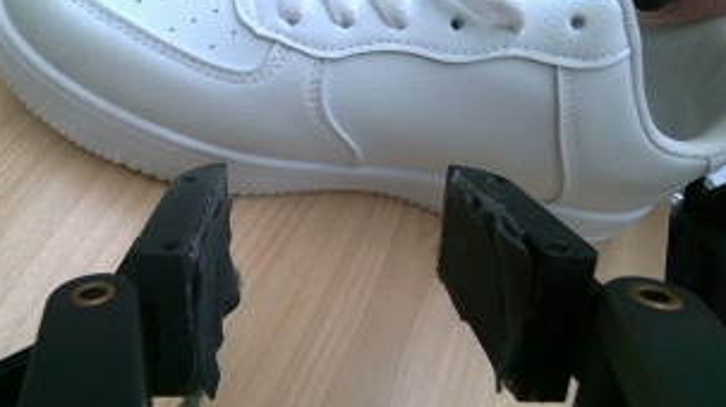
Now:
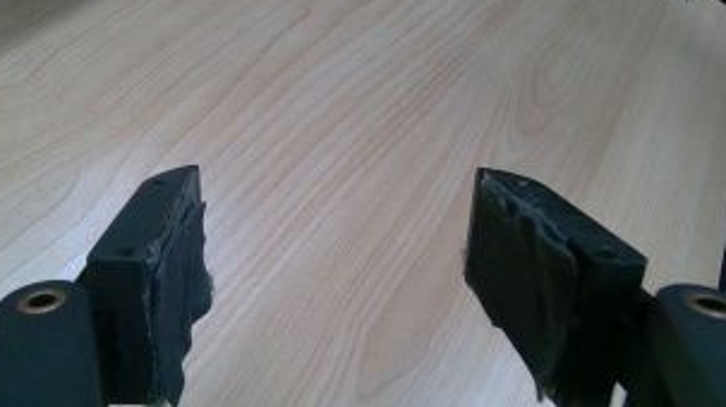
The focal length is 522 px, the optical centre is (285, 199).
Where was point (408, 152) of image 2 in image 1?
[327, 214]
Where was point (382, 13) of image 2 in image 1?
hidden
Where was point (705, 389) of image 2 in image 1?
on the gripper
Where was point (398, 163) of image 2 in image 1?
[317, 232]
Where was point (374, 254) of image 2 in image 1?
[294, 360]
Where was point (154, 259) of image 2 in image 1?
on the gripper
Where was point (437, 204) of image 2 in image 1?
[364, 277]
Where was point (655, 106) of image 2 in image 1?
hidden
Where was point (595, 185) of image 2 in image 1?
hidden
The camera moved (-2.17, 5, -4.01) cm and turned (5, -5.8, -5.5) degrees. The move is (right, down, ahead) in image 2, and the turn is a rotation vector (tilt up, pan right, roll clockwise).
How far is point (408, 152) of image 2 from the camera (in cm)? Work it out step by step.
In image 1: (327, 214)
Lens distortion: small
With the camera's turn undone = (327, 214) rotated by (-5, 5.8, 5.5) degrees = (377, 267)
Shift in y = 267 - 152 = 115 px
Pixels from centre = 267 - 199 = 68 px
Depth = (focal length × move down - pixels from centre × move ahead) / shift = (522 × 5 - 68 × (-4.01)) / 115 = (2610 - (-272.68)) / 115 = 2882.68 / 115 = 25.1 cm
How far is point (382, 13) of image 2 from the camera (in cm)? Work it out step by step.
In image 1: hidden, so can't triangulate
Depth by eye ≈ 29.4 cm
